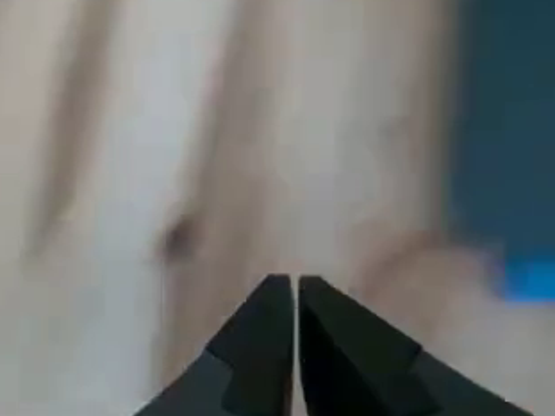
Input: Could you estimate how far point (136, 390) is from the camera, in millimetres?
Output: 128 mm
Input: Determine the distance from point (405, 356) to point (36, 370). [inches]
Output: 3.5 in
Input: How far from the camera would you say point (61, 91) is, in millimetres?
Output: 129 mm
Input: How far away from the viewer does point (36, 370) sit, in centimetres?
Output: 12.6 cm
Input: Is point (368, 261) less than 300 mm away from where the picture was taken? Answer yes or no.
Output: yes
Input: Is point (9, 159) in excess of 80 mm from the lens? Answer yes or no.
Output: yes
